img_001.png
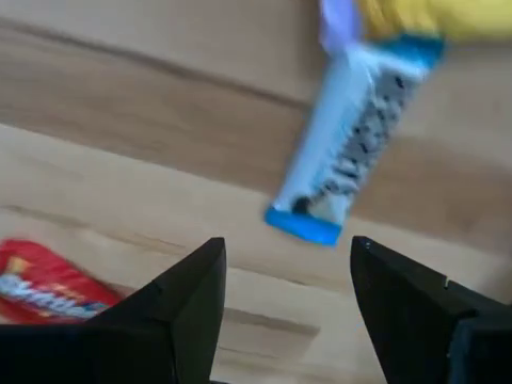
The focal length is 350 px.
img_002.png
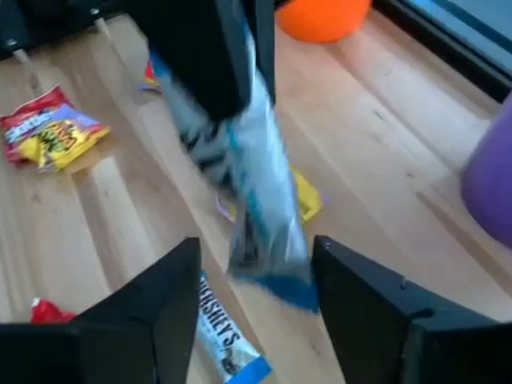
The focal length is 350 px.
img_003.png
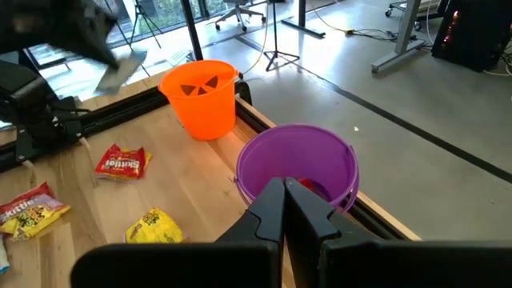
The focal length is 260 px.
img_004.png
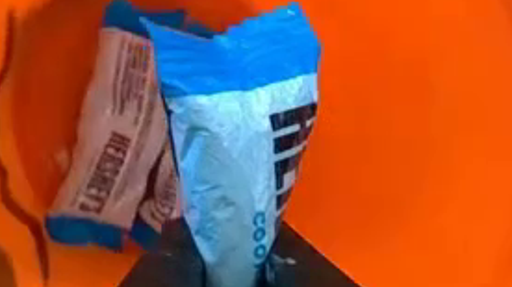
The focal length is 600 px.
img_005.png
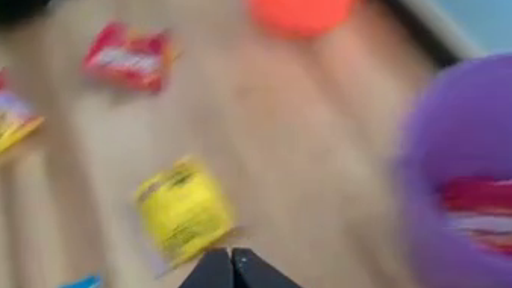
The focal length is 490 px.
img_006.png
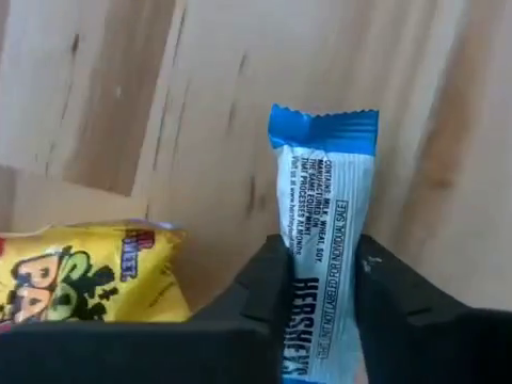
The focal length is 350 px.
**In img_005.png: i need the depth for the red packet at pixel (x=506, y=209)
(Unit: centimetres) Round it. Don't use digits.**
thirty-five centimetres

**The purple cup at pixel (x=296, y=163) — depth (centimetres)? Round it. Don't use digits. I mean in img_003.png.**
thirty-nine centimetres

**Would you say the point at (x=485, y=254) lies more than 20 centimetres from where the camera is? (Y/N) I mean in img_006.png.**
N

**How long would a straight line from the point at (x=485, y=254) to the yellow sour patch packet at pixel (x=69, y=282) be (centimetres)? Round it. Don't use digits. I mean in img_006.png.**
thirteen centimetres

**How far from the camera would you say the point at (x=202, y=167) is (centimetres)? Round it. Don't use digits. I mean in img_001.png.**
fourteen centimetres

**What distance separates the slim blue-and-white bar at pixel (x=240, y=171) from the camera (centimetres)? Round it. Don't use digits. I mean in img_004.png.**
eight centimetres

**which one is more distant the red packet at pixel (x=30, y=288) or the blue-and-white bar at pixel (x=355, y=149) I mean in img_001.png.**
the red packet

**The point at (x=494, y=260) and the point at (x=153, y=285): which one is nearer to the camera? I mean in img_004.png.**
the point at (x=153, y=285)

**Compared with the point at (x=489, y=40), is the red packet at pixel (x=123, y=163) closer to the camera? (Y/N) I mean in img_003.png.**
Y

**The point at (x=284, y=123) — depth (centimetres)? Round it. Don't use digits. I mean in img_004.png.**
nine centimetres

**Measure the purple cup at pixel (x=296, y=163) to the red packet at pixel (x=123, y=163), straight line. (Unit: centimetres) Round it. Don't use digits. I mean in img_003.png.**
thirty-two centimetres

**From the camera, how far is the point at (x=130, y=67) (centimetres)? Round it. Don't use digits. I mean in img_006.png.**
eleven centimetres

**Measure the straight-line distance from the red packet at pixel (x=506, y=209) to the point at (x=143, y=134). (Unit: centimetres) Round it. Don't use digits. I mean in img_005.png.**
twenty-nine centimetres

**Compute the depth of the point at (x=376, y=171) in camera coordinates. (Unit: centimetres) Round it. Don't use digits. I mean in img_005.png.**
forty-one centimetres

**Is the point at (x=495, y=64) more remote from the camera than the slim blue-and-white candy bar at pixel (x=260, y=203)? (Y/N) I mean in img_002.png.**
Y

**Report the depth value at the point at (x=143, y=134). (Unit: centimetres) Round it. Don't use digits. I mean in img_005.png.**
forty-five centimetres

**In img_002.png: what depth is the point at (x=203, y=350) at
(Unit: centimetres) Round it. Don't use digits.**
twenty-five centimetres

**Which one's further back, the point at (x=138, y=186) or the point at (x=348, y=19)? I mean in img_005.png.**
the point at (x=348, y=19)

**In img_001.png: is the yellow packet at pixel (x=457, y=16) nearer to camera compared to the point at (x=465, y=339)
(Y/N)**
N

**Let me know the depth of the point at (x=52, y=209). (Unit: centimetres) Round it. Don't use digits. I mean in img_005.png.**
forty-one centimetres

